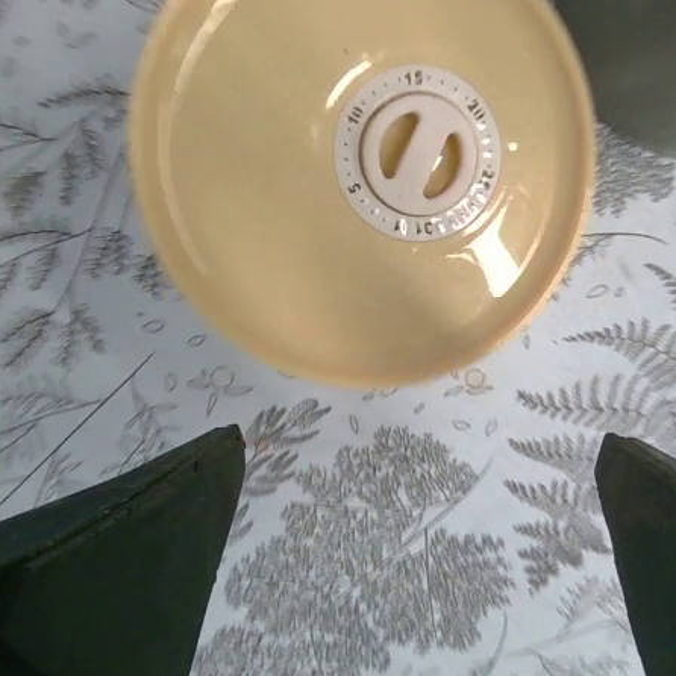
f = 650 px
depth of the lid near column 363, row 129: 0.156 m.
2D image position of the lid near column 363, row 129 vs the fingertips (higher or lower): Higher.
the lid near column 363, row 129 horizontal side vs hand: Left.
